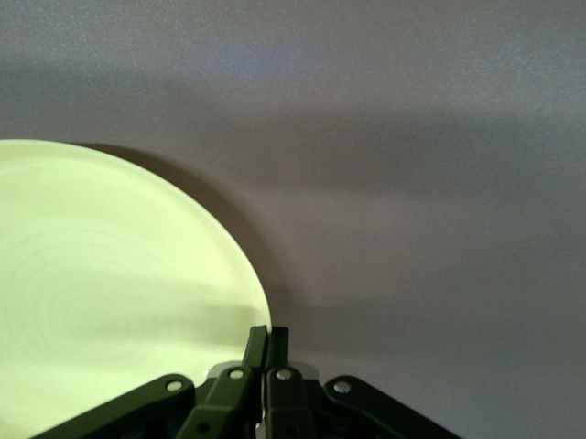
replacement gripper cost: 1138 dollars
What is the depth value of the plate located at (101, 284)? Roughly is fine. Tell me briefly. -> It's 162 mm away.
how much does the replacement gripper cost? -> it costs 1138 dollars.
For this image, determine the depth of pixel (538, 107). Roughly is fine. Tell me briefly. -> Its depth is about 142 mm.
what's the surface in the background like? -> a plain grey surface
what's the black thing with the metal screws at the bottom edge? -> a robot gripper
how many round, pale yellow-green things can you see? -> there's just one.
